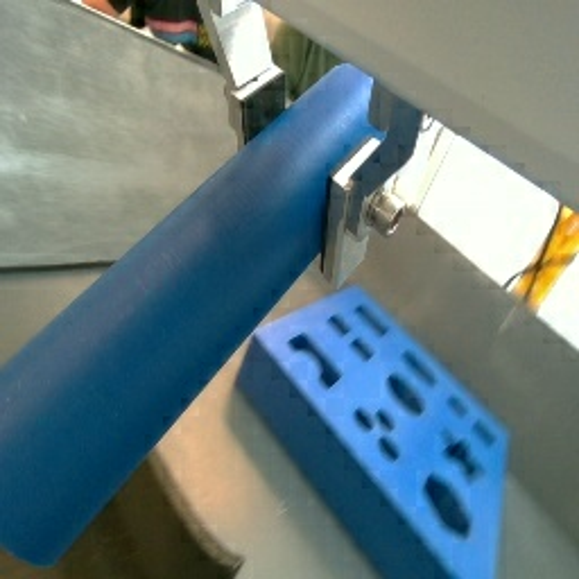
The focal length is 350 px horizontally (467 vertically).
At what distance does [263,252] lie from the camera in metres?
0.11

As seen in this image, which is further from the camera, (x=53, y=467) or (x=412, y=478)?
(x=412, y=478)

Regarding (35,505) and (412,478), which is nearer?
(35,505)

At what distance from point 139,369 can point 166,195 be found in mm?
357

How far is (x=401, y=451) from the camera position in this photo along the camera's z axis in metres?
0.30

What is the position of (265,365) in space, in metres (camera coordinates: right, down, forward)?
(-0.015, 0.050, 0.313)

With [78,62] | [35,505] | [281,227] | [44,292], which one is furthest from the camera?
[78,62]

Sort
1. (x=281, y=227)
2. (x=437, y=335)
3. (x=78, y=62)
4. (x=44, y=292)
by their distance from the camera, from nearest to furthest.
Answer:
(x=281, y=227), (x=44, y=292), (x=78, y=62), (x=437, y=335)

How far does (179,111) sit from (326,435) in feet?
1.15

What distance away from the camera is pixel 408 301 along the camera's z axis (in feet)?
1.73

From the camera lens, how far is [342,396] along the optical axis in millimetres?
312

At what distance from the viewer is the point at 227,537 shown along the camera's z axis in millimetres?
239

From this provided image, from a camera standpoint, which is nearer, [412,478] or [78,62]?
[412,478]

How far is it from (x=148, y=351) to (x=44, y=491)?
3.4 cm

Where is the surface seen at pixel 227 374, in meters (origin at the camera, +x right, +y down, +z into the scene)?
(-0.054, 0.062, 0.343)

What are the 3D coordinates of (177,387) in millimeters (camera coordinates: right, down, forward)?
(-30, 21, 99)

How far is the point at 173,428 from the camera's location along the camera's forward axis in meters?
0.28

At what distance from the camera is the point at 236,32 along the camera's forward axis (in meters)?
0.12

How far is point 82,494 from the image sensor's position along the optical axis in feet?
0.29

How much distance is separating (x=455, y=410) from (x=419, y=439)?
98 millimetres

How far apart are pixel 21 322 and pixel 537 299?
59.5 cm

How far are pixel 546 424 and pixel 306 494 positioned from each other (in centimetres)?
33.9

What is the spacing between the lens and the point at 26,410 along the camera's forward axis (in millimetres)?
84
